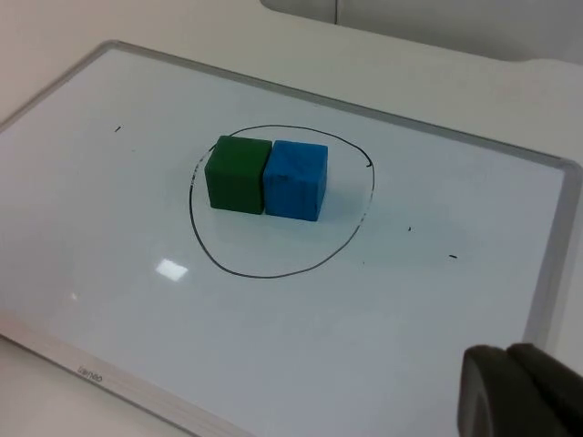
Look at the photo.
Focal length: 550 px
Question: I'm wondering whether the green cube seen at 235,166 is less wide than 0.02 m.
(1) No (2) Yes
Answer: 1

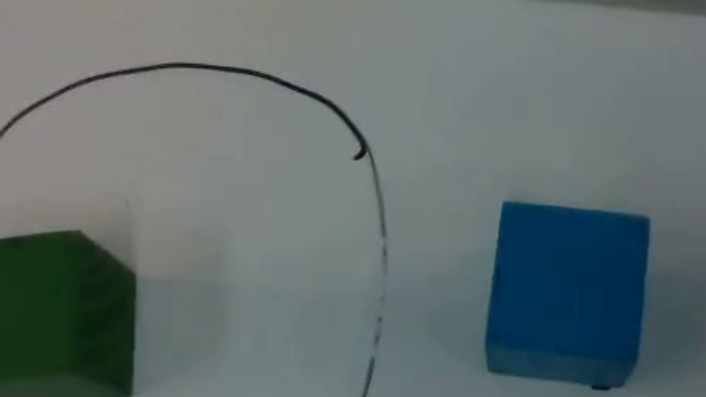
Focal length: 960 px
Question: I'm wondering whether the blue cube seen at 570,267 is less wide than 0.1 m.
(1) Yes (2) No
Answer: 1

